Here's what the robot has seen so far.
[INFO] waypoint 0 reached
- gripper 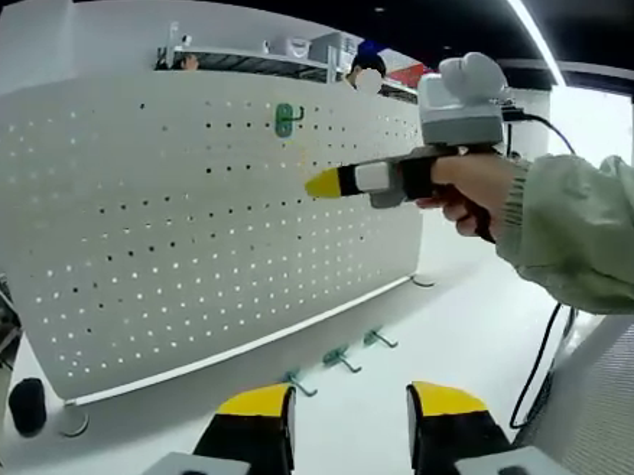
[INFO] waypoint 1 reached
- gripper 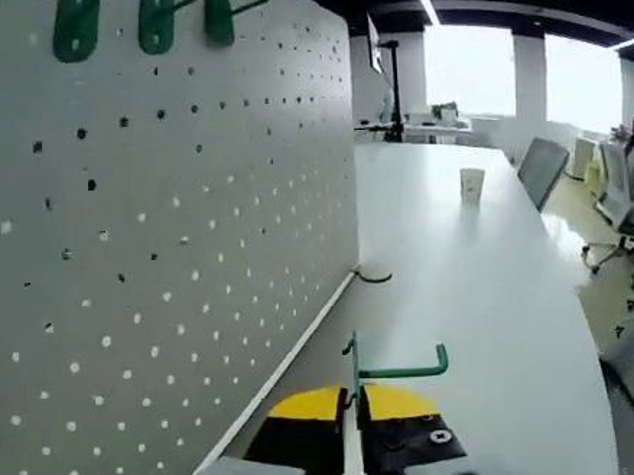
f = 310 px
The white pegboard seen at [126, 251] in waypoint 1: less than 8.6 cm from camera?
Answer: no
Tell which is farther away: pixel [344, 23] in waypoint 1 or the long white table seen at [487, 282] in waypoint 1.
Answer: the long white table seen at [487, 282] in waypoint 1
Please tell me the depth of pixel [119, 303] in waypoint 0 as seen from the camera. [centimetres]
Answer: approximately 29.2 cm
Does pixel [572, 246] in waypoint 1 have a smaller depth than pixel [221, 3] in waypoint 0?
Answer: yes
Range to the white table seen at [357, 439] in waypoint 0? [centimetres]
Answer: approximately 26.8 cm
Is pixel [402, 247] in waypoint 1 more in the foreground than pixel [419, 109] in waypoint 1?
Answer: yes
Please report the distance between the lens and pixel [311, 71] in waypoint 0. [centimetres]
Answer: approximately 280.0 cm
